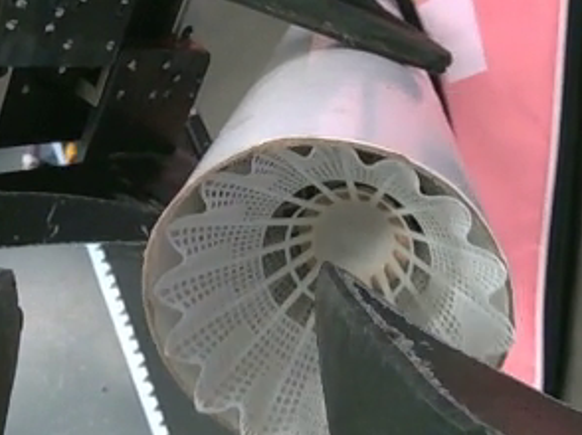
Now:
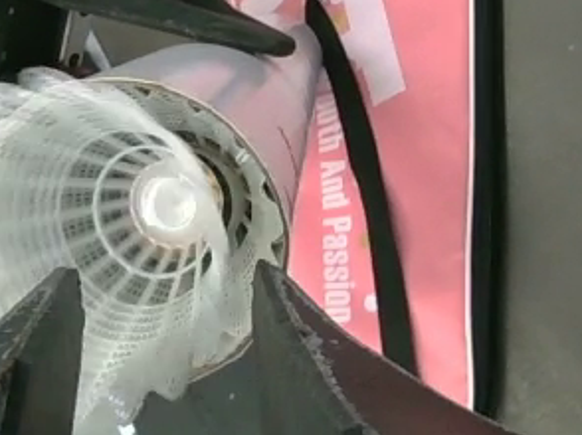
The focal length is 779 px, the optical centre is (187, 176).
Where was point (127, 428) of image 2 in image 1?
[141, 371]
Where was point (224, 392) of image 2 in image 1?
hidden
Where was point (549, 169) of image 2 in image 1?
out of view
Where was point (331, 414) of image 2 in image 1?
on the gripper
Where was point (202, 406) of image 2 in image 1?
hidden
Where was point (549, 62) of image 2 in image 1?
out of view
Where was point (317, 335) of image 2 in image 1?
on the gripper
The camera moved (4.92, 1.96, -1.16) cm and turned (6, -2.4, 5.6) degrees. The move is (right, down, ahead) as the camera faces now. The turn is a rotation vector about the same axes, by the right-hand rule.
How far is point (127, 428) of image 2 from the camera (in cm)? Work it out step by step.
In image 1: (141, 371)
Lens distortion: small
Corrected for the turn = (141, 371) rotated by (-6, 2.4, -5.6) degrees = (197, 462)
Parallax in x = 197 - 127 = 70 px
Pixels from centre = 197 - 187 = 10 px
Depth = (focal length * move right - pixels from centre * move ahead) / parallax = (779 * 4.92 - 10 * (-1.16)) / 70 = (3832.68 - (-11.6)) / 70 = 3844.28 / 70 = 54.9 cm
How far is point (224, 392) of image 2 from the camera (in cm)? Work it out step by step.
In image 1: hidden, so can't triangulate
Depth by eye: about 51.7 cm
